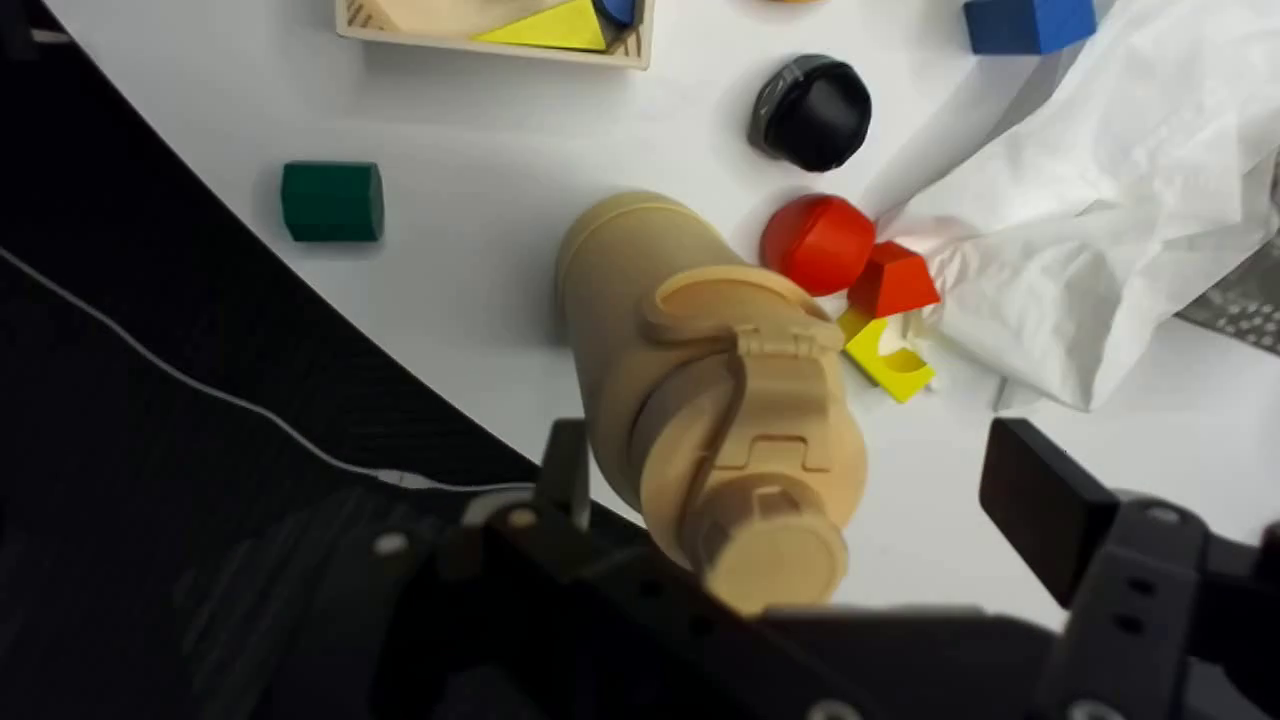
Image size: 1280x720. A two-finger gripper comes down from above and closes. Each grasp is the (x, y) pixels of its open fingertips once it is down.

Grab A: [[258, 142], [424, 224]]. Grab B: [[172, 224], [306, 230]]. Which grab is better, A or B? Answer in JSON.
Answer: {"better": "A", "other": "finger_hits_object"}

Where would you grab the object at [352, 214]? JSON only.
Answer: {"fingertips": [[275, 194], [404, 199]]}

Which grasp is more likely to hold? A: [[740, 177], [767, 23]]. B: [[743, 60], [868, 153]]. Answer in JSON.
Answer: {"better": "B", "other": "slips"}

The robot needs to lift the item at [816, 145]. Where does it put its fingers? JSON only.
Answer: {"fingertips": [[787, 185], [822, 35]]}

